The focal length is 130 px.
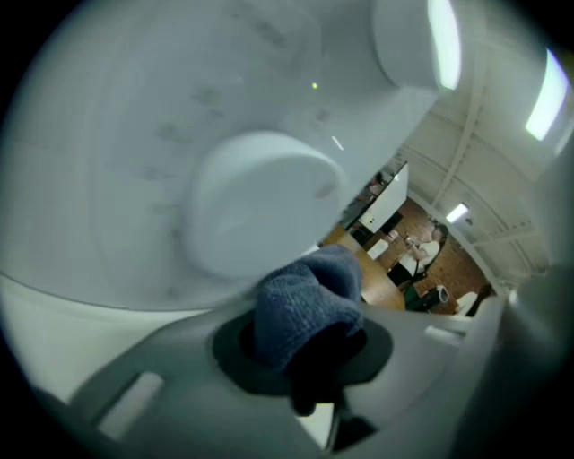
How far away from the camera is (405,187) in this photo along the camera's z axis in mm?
1579

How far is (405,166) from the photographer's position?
1.16 meters

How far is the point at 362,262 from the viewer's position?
1.901 feet

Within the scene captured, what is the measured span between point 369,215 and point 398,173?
22.63 inches

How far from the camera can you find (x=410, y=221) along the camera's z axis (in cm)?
325.5

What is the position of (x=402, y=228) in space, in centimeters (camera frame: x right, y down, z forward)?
(324.1, -2.3, 337.5)

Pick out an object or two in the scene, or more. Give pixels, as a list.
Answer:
- round knob (261, 202)

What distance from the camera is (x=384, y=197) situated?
1384mm

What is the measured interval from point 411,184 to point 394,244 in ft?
6.50

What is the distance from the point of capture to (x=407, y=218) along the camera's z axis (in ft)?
10.89

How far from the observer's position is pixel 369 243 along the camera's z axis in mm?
3799

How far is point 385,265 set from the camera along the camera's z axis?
349.2cm

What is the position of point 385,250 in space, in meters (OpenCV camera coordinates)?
(2.691, 0.634, 3.479)
